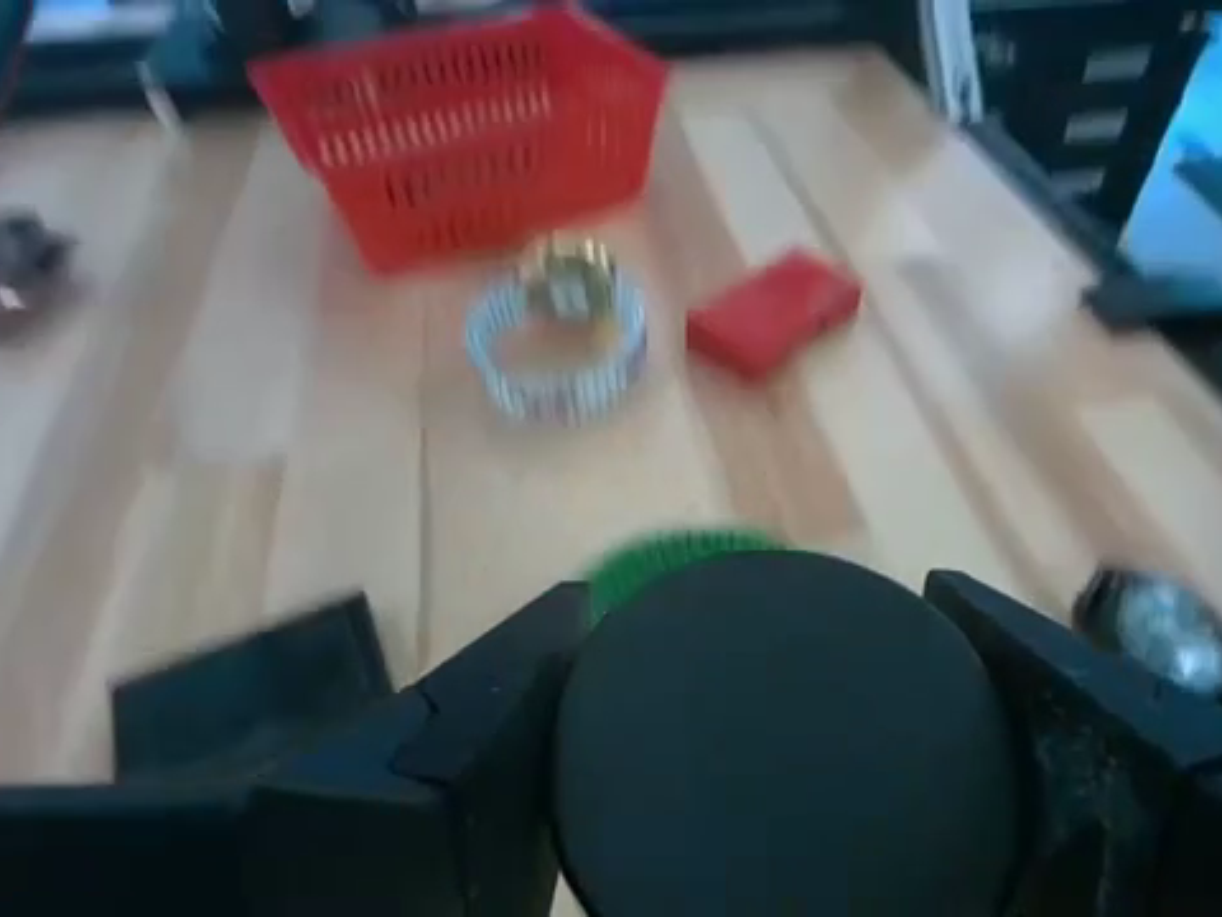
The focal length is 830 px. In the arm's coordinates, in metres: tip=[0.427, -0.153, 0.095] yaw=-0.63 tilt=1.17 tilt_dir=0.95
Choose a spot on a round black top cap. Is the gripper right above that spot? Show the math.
Round black top cap: at (780, 752)
Going straight down, the gripper lands at: (744, 895)
Gap right in the picture ≈ -0.001 m
Gap up in the picture ≈ -0.031 m, ignoring height (the point only appears above the landing spot because of the viewpoint)
Picture right, in the arm's axes = (cos(yaw), sin(yaw)) = (cos(-0.63), sin(-0.63)) = (0.808, -0.589)
Picture up, in the arm's axes = (-sin(yaw), cos(yaw)) = (0.589, 0.808)
Move = gap right × picture right + gap up × picture up = -0.001 × (0.808, -0.589) + (-0.031) × (0.589, 0.808) = (-0.019, -0.024) m
Goal = tip + move = (0.427, -0.153) + (-0.019, -0.024) = (0.408, -0.177) m
Distance to move = √((-0.019)² + (-0.024)²) = 0.031 m
Lined up (within 0.02 m)? 0.031 ≥ 0.02, so no
